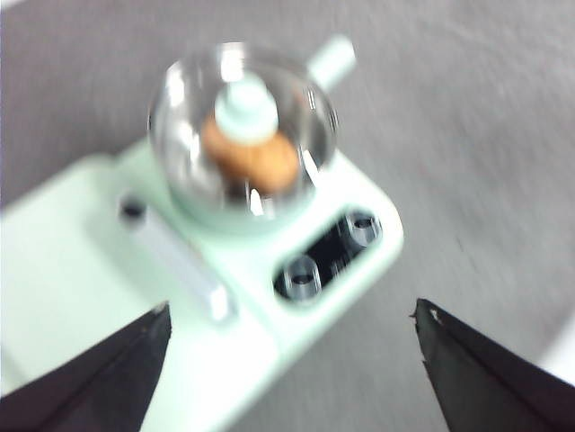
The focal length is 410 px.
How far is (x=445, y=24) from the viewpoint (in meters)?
0.610

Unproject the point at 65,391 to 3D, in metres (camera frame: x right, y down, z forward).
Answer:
(-0.043, 0.033, 0.077)

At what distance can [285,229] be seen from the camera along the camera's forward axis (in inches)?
15.47

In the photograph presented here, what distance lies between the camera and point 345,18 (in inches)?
23.25

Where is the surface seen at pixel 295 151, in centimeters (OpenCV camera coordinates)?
(0.1, -5.8, 36.2)

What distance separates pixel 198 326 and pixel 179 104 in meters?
0.186

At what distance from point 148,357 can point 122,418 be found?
0.050ft

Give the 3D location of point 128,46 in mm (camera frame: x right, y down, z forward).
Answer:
(-211, -217, 525)

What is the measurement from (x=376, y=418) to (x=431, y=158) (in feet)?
1.023

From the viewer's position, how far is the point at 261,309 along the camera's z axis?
1.221 ft

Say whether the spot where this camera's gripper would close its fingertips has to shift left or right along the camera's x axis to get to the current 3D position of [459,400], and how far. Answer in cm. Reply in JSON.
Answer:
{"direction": "right", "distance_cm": 3.8}

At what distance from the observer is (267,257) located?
0.389 meters

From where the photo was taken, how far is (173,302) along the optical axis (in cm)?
33.8

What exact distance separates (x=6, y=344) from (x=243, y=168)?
0.229 m

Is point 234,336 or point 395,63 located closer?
point 234,336

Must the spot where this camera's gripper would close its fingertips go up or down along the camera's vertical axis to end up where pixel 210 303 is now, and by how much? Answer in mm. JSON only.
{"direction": "down", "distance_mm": 35}

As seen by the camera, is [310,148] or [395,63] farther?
[395,63]

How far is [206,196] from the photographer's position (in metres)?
0.315

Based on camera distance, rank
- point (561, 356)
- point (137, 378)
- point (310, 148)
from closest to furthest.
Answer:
point (137, 378), point (310, 148), point (561, 356)

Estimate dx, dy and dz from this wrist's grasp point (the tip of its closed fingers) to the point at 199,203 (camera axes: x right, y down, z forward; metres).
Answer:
(-0.074, -0.039, 0.189)

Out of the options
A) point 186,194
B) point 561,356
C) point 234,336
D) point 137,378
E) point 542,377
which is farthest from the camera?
point 561,356

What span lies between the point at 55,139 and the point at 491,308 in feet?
1.737

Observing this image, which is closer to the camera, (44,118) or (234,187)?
(234,187)

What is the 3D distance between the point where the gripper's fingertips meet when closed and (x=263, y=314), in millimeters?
256

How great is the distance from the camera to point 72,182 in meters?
0.366

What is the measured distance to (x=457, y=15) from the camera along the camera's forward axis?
0.619m

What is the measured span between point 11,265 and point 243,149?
21.1 cm
